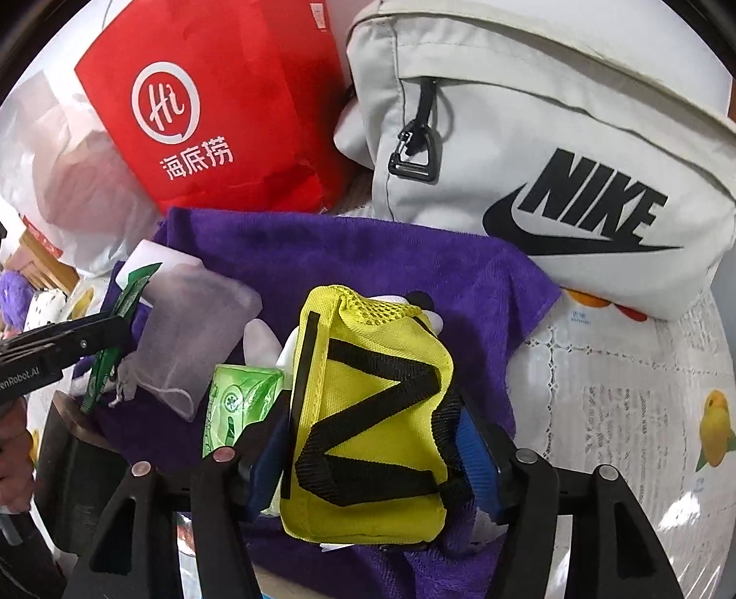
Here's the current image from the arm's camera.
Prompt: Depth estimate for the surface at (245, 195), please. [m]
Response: The range from the camera to the surface at (245, 195) is 0.246 meters.

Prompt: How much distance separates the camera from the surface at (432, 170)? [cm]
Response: The surface at (432, 170) lies at roughly 16.1 centimeters from the camera.

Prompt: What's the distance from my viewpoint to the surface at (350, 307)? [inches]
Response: In camera coordinates, the surface at (350, 307) has a depth of 4.7 inches.

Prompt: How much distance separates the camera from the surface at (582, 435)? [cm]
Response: Seen from the camera, the surface at (582, 435) lies at a depth of 12.6 centimeters.

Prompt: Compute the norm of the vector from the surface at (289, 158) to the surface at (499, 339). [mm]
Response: In the real scene, the surface at (289, 158) and the surface at (499, 339) are separated by 198 millimeters, point to point.

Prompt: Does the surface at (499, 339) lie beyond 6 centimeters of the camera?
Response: yes

